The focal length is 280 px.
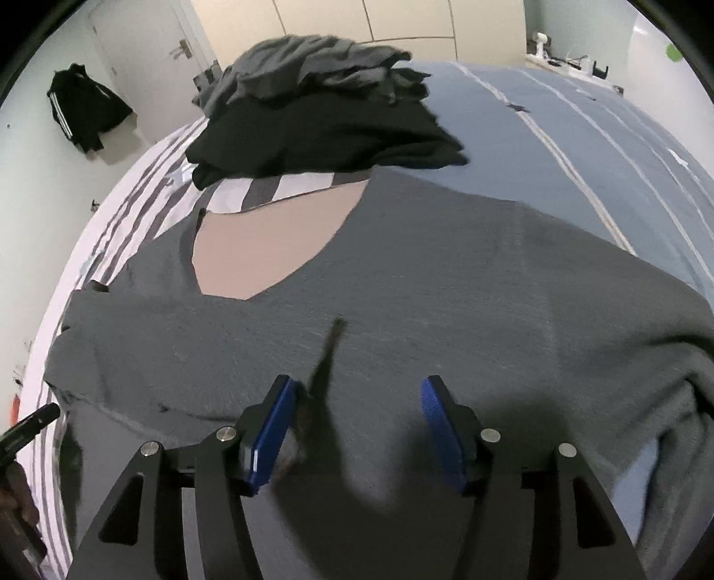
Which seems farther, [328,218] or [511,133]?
[511,133]

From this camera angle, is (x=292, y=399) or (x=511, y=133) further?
(x=511, y=133)

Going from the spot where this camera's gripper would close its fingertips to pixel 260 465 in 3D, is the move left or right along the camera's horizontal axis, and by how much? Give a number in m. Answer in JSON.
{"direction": "left", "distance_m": 0.030}

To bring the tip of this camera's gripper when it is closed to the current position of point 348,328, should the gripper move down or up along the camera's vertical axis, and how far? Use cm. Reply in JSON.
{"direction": "up", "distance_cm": 2.7}

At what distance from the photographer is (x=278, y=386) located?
10.5cm

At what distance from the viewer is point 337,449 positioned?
4.69 inches

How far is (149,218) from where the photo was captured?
0.344 m

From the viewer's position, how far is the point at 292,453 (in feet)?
0.403

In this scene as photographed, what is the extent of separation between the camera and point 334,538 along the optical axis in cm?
9.8

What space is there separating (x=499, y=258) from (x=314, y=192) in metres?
0.169

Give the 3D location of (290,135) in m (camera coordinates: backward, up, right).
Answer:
(-0.239, 0.183, -0.069)

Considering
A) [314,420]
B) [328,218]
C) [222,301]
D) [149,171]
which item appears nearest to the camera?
[314,420]

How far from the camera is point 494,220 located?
182 millimetres

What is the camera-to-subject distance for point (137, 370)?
176mm

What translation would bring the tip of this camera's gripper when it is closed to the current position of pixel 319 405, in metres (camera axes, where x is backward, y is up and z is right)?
(-0.004, -0.011, -0.020)

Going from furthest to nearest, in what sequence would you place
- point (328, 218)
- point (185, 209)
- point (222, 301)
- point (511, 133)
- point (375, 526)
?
1. point (185, 209)
2. point (511, 133)
3. point (328, 218)
4. point (222, 301)
5. point (375, 526)

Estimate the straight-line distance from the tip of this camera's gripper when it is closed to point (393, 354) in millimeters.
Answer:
25

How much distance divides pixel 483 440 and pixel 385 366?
7.1cm

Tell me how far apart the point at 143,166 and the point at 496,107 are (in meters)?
0.936

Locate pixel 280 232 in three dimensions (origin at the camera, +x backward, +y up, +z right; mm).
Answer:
(-221, 67, -64)

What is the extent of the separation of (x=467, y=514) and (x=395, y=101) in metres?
0.385

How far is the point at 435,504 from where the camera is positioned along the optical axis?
0.098 m

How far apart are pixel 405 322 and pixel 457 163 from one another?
0.205m

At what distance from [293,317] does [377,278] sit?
5.7cm

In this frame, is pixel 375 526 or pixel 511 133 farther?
pixel 511 133

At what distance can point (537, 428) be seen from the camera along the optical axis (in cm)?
10.2

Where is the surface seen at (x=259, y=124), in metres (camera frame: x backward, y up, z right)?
(-0.245, 0.212, -0.110)
